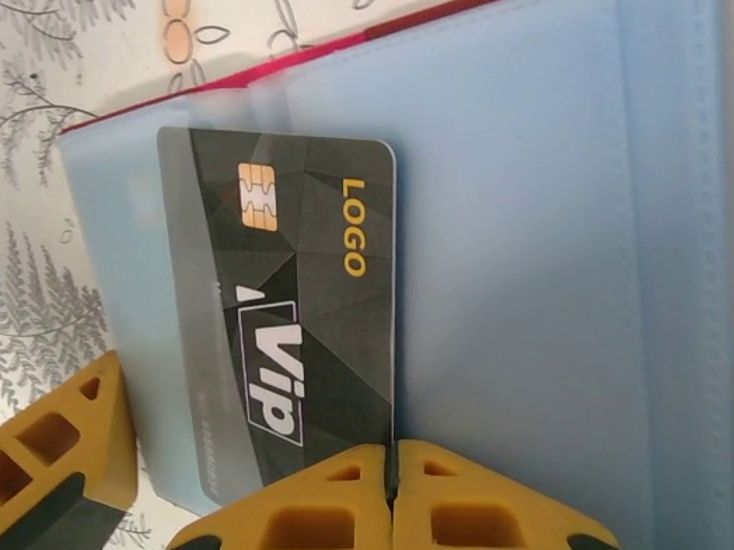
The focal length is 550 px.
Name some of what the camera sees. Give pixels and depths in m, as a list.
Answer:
- dark credit card [299,315]: 0.096 m
- soft blue-grey pocket [530,288]: 0.077 m

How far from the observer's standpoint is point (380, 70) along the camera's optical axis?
0.083m

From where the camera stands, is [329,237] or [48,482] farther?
[48,482]

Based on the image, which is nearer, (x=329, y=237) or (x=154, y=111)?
(x=329, y=237)

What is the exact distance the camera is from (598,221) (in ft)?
0.227

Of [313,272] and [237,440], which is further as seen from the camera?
[237,440]

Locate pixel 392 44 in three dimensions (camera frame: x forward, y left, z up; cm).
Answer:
(8.1, -0.4, 3.4)

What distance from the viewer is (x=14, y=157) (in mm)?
181

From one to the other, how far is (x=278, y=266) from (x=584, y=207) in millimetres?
51

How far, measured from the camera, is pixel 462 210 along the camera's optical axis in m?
0.080

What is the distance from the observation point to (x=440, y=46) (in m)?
0.077

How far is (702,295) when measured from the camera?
0.213 ft

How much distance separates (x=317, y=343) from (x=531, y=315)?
0.037 m

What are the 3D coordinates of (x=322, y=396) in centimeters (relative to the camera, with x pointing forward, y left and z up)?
(9.8, 0.8, -2.2)

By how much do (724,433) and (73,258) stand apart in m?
0.173

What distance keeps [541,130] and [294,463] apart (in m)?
0.077

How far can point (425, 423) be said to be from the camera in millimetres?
94

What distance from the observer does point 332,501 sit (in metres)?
0.072
